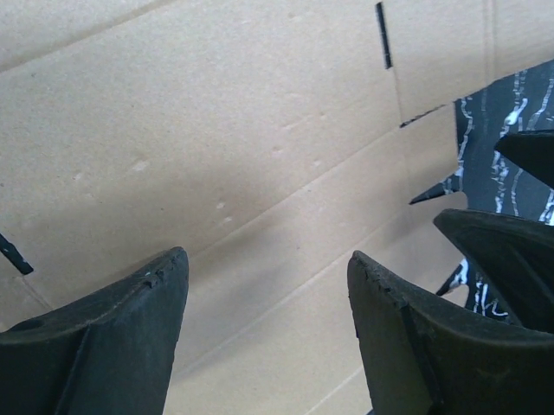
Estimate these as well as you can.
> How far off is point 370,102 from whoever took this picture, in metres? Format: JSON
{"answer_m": 0.18}
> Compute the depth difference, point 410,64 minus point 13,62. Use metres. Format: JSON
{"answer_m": 0.08}
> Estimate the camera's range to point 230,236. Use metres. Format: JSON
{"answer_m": 0.17}
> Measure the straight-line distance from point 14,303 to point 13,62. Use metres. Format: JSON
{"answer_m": 0.08}
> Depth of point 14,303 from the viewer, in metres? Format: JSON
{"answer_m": 0.13}
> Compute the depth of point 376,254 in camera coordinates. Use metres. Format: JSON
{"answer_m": 0.22}
